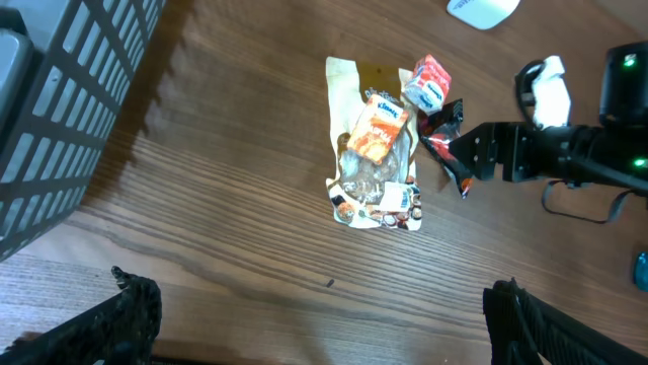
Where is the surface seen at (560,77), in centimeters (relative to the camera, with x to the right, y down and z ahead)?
(26.0, -11.7, 35.9)

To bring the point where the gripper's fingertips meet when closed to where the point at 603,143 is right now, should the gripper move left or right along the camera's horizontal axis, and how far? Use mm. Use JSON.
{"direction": "right", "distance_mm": 257}

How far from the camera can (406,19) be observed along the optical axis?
47.8 cm

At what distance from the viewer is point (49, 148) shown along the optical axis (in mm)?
199

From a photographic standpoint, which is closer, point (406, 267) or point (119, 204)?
point (119, 204)

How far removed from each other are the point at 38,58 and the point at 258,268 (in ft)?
1.030

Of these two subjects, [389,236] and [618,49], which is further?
[389,236]

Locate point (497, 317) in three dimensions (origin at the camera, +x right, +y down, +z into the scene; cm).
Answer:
(4.7, 3.7, 8.9)

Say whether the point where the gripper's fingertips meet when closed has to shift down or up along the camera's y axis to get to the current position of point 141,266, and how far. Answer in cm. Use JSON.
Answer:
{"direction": "down", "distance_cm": 6.0}

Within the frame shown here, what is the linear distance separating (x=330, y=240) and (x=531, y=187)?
37.7 centimetres

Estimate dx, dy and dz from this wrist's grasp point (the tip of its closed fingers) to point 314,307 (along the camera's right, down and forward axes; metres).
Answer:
(-0.013, 0.131, 0.341)

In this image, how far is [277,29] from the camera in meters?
0.416

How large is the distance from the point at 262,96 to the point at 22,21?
27.6cm

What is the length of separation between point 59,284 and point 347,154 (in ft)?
1.154

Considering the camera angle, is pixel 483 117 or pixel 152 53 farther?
pixel 483 117

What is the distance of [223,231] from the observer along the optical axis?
1.304 ft

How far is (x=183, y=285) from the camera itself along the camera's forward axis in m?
0.383

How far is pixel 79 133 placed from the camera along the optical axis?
241 millimetres

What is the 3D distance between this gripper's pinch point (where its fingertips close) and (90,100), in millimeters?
236

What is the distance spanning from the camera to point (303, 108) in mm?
428

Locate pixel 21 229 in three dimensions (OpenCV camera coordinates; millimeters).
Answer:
(-203, 31, 217)

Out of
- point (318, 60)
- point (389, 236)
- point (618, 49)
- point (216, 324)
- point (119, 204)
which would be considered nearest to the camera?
point (618, 49)

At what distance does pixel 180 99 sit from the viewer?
0.380m

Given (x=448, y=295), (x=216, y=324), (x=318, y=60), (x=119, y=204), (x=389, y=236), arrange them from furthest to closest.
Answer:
(x=448, y=295) → (x=389, y=236) → (x=318, y=60) → (x=216, y=324) → (x=119, y=204)

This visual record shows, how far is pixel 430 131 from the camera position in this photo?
0.468 m

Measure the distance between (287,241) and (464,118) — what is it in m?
0.334

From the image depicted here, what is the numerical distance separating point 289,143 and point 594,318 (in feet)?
2.219
